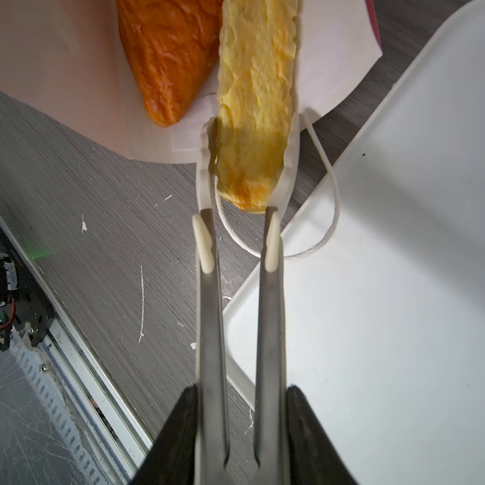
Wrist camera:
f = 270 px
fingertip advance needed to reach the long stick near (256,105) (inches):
5.5
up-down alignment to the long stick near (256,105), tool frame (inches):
up by 3.3
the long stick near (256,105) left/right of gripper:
right
